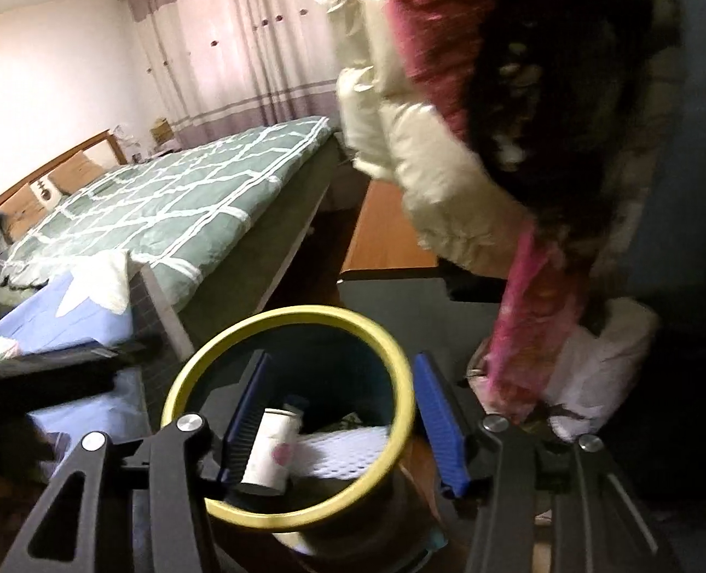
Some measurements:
- distance from camera to the spot at pixel [85, 167] in centimeters?
- About 200 cm.
- How far does the spot at pixel [480, 91] lie from the point of view of this shot in centimeters?
- About 12 cm.
- Depth comparison between the spot at pixel [252, 162] and the spot at pixel [134, 40]: which is farther?
- The spot at pixel [134, 40].
- Find the depth of the spot at pixel [178, 20]. [centimeters]
- About 216 cm.
